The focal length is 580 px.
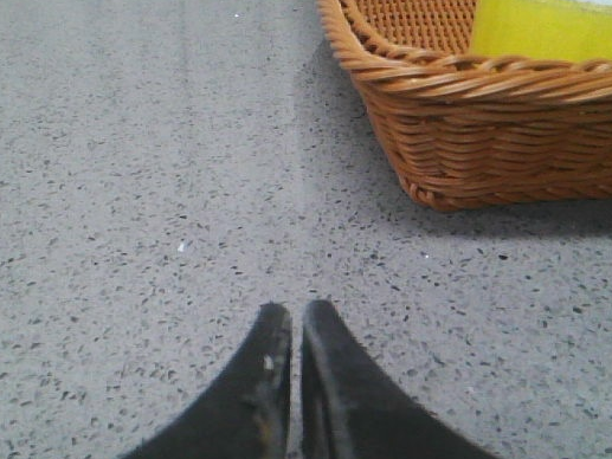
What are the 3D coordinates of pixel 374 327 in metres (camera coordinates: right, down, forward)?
(0.021, 0.030, 0.180)

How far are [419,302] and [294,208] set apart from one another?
0.065 metres

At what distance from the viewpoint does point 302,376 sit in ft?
0.337

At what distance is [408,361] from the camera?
17.0 cm

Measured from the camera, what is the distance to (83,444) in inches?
5.82

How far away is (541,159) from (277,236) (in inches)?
3.75

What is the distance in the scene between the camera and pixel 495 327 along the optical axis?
180 millimetres

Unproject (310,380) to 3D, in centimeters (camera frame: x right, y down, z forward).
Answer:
(0.1, 2.4, 9.4)

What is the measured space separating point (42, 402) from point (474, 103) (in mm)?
147

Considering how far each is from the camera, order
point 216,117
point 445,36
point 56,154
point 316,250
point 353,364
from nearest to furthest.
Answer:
point 353,364 → point 316,250 → point 56,154 → point 216,117 → point 445,36

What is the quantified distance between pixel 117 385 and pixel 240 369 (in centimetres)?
9.2

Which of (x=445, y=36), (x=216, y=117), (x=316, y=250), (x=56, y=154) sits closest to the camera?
(x=316, y=250)

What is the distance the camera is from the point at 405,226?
220 millimetres

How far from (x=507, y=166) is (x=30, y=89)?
253 millimetres

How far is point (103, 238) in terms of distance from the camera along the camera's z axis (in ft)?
0.696

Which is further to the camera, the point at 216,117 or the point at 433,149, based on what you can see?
the point at 216,117

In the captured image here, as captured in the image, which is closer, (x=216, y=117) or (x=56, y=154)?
(x=56, y=154)

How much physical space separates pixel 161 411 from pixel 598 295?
0.139 metres

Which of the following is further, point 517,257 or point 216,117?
point 216,117

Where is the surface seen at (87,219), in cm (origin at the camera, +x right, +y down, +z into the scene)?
(-8.3, -0.4, 22.1)

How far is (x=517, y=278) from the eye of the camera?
0.649 feet

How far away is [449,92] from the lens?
16.6 cm

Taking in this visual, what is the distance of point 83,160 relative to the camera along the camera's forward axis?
0.839ft
